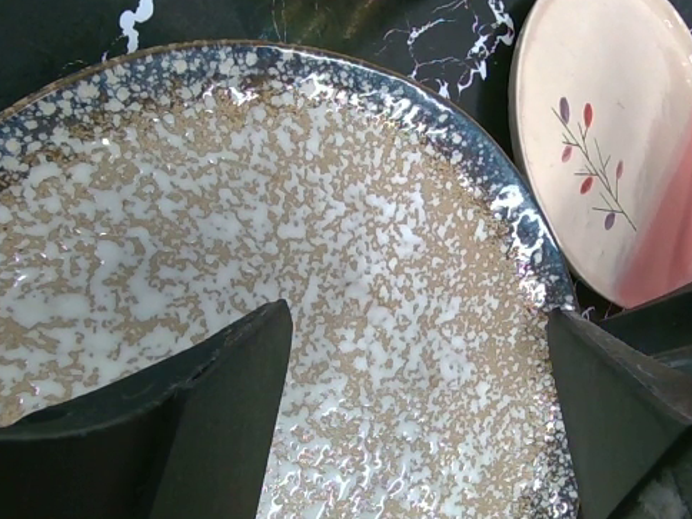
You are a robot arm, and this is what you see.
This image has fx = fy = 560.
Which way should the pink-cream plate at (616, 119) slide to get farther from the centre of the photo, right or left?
Right

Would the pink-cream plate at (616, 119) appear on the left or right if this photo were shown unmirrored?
Right

